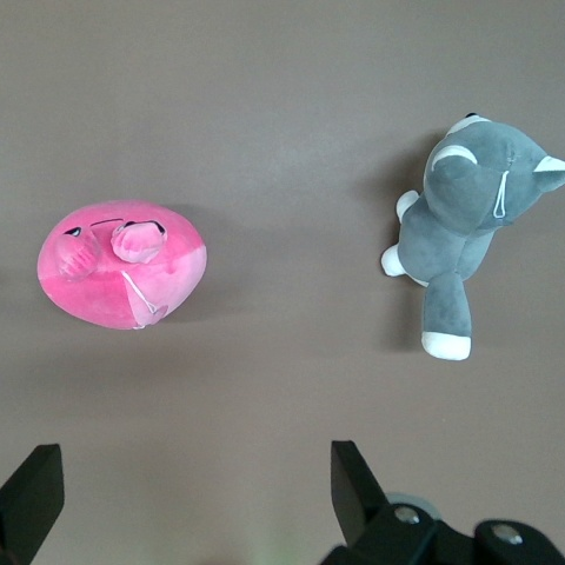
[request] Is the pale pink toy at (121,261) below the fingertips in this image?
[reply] No.
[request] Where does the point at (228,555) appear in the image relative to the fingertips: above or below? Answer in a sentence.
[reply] The point at (228,555) appears below the fingertips in the image.
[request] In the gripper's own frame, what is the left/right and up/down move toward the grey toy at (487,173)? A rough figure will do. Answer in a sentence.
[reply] Go 27cm to the right and 13cm up.
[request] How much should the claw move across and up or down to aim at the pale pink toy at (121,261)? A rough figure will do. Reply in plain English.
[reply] 9cm to the left and 5cm up to line up with the pale pink toy at (121,261).
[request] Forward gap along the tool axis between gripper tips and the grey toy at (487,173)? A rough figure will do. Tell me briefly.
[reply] Approximately 29cm.
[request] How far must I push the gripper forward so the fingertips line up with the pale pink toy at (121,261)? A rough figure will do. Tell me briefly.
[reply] About 28cm, forward only.
